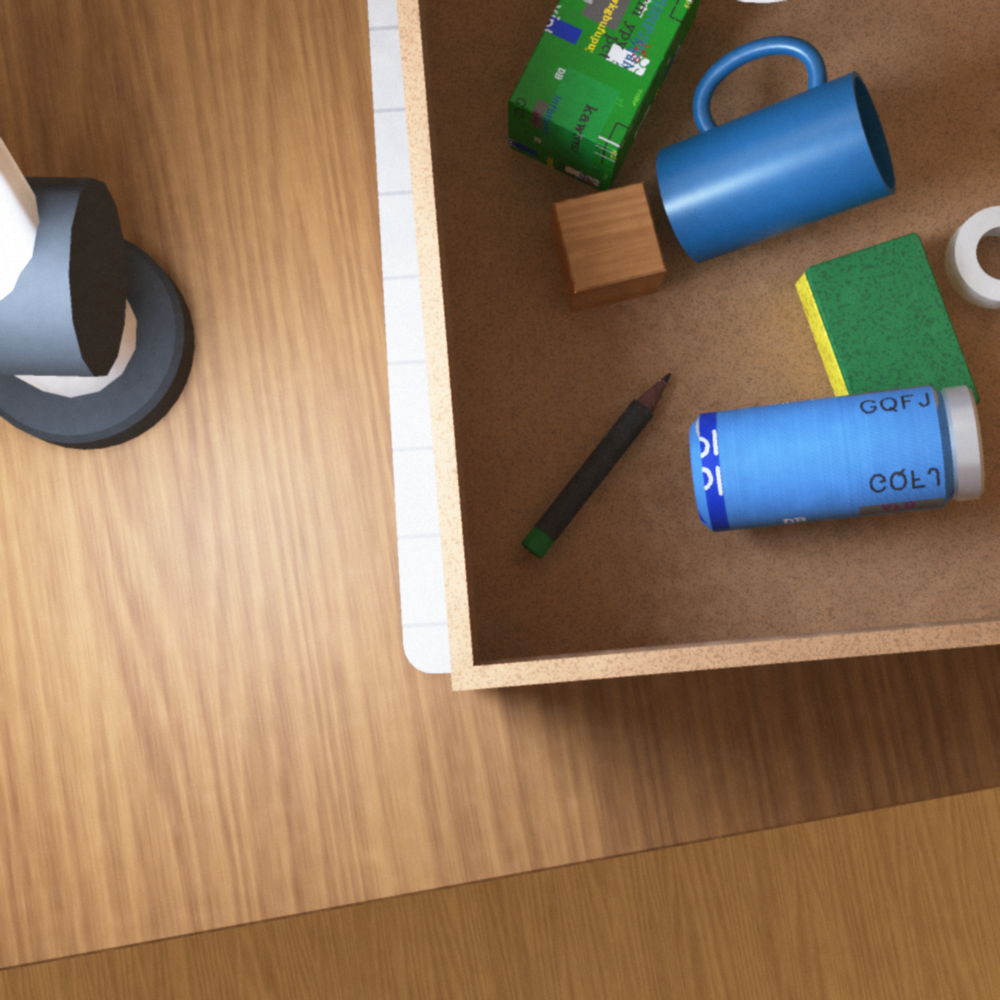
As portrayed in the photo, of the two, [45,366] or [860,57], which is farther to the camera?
[860,57]

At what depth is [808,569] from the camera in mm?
806

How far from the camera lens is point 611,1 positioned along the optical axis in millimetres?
765

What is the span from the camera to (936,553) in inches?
31.74

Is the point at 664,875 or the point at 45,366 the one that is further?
the point at 664,875

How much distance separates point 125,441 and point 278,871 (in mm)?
263

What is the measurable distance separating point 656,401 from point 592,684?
167mm

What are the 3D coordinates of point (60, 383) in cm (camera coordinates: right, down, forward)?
(-23.6, -6.3, 75.0)

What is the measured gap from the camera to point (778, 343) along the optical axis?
0.819 meters

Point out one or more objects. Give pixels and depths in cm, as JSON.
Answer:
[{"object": "block", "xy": [607, 247], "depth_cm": 77.2}, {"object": "marker", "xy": [593, 471], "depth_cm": 79.7}]

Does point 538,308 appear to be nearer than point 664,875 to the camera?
Yes

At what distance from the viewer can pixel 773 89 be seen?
0.834 m

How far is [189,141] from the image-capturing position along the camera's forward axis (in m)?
0.836

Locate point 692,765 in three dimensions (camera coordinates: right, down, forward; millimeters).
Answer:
(110, 152, 798)

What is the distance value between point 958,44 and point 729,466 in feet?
1.036

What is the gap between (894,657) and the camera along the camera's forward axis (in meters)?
0.804

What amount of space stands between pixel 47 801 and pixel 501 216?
42.9 centimetres

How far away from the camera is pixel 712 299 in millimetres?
822
